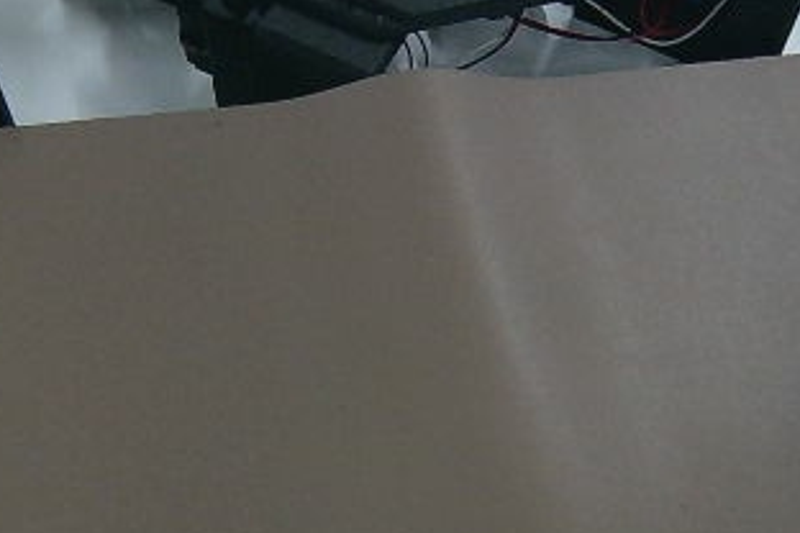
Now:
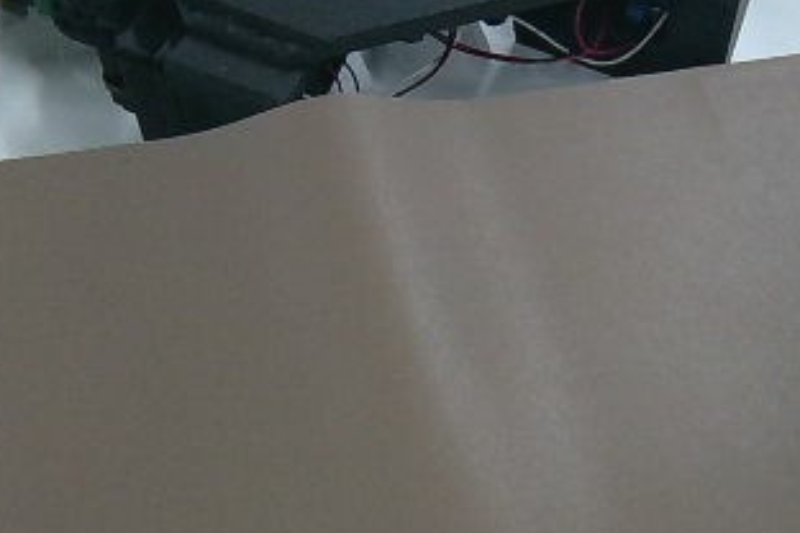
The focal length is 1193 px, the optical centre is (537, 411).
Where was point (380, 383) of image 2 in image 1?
[464, 352]
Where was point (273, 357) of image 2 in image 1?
[362, 323]
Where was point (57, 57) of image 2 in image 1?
[124, 10]
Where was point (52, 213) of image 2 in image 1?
[147, 174]
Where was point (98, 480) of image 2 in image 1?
[198, 436]
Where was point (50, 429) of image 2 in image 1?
[150, 384]
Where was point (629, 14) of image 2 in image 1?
out of view
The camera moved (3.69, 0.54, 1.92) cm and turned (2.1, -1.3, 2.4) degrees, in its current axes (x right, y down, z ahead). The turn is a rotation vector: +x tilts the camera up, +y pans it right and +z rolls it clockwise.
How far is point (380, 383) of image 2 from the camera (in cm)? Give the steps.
Match in image 1: (464, 352)
Lens distortion: small
With the camera's turn undone = (464, 352) rotated by (-2.1, 1.3, -2.4) degrees = (490, 398)
Parallax in x = 490 − 380 = 110 px
Pixels from centre = 490 − 537 = -47 px
Depth = (focal length × move right − pixels from centre × move ahead) ÷ parallax = (1193 × 3.69 − (-47) × 1.92) ÷ 110 = (4402.17 − (-90.24)) ÷ 110 = 4492.41 ÷ 110 = 40.8 cm
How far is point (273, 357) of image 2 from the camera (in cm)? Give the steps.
Match in image 1: (362, 323)
Lens distortion: small
With the camera's turn undone = (362, 323) rotated by (-2.1, 1.3, -2.4) degrees = (387, 374)
Parallax in x = 387 − 273 = 114 px
Pixels from centre = 387 − 537 = -150 px
Depth = (focal length × move right − pixels from centre × move ahead) ÷ parallax = (1193 × 3.69 − (-150) × 1.92) ÷ 114 = (4402.17 − (-288)) ÷ 114 = 4690.17 ÷ 114 = 41.1 cm
